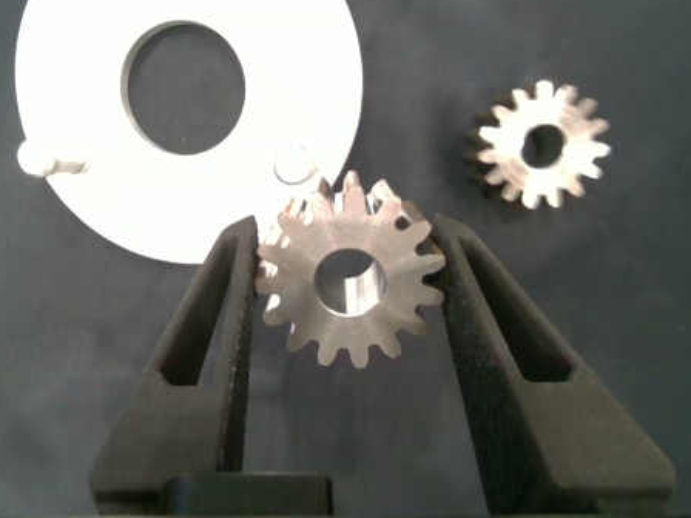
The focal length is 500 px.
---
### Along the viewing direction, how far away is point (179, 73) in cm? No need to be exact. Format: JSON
{"answer_cm": 19}

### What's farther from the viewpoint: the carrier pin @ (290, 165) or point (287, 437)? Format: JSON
{"answer": "point (287, 437)"}

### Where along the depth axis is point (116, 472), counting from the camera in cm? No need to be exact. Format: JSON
{"answer_cm": 6}

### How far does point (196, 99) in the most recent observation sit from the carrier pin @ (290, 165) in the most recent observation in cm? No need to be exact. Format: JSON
{"answer_cm": 6}

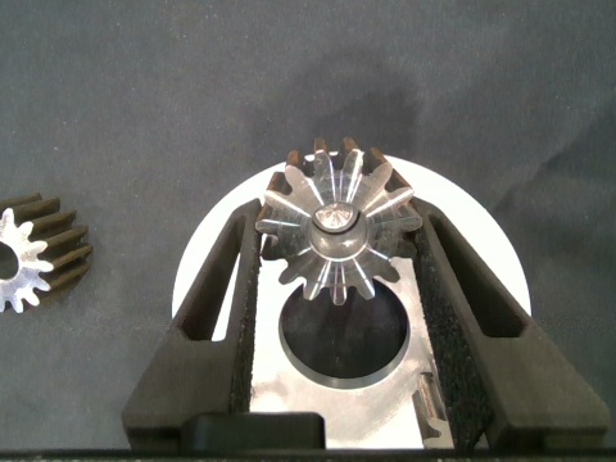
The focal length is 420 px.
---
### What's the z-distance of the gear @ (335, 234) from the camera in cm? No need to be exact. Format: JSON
{"answer_cm": 11}

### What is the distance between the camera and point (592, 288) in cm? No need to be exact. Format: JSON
{"answer_cm": 16}

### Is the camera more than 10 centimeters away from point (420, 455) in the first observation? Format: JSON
{"answer": true}

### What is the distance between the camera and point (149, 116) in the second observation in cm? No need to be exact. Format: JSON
{"answer_cm": 16}

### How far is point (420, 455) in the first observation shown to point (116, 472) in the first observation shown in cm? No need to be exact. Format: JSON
{"answer_cm": 19}

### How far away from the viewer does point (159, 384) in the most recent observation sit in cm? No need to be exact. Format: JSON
{"answer_cm": 7}

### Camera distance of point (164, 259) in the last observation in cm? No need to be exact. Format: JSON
{"answer_cm": 17}

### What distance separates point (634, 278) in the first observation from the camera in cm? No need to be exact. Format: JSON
{"answer_cm": 21}

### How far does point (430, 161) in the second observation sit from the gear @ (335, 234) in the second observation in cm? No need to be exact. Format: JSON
{"answer_cm": 6}

